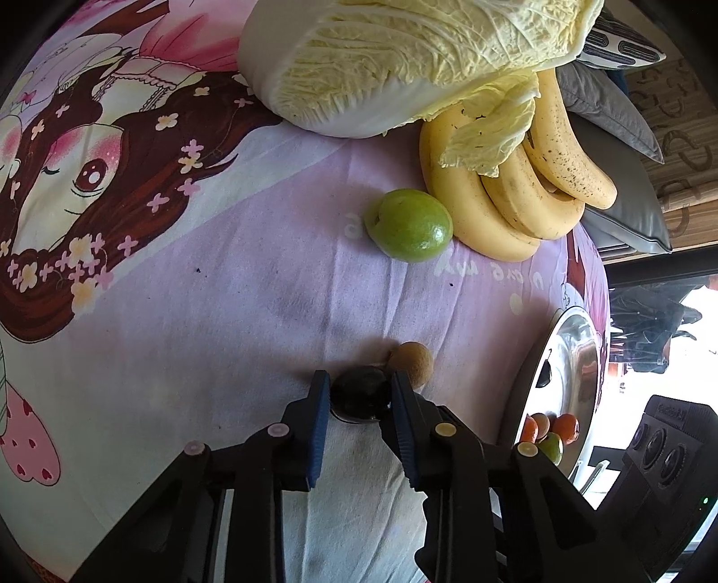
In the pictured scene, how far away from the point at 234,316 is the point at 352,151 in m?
0.114

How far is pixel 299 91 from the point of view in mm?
91

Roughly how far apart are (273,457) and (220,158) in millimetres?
133

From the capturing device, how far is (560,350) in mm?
244

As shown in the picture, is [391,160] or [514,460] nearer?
[514,460]

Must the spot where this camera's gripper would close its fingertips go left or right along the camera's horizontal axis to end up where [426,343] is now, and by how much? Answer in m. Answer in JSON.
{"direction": "right", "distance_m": 0.041}

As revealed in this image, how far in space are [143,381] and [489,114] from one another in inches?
7.20

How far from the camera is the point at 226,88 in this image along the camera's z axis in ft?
0.363

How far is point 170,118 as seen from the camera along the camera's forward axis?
0.313ft

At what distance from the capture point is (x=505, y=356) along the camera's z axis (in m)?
0.192

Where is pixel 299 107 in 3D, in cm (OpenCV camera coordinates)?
(-2.8, -9.6, 10.4)

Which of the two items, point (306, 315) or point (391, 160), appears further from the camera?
point (391, 160)

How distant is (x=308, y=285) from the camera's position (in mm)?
127

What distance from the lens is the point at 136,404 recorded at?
87 millimetres

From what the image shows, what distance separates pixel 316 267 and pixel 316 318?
2.4 cm

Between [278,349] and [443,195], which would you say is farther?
[443,195]

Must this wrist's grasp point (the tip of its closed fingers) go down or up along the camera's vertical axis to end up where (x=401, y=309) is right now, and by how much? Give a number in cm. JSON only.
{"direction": "up", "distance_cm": 3.4}

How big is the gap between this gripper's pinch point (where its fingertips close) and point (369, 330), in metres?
0.027

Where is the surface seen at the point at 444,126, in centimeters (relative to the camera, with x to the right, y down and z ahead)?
(4.7, -9.8, 12.0)

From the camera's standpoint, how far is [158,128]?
0.304ft

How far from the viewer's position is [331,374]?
131mm

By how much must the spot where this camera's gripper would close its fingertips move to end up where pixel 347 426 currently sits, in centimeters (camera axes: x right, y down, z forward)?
(-0.5, 2.6, 0.3)

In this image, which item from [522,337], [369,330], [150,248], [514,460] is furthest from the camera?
[522,337]

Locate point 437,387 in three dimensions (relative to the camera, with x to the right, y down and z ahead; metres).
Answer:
(0.050, 0.049, 0.161)

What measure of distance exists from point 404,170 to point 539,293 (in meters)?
0.176

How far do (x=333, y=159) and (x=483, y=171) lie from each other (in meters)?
0.083

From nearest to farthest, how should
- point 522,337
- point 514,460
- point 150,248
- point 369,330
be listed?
1. point 514,460
2. point 150,248
3. point 369,330
4. point 522,337
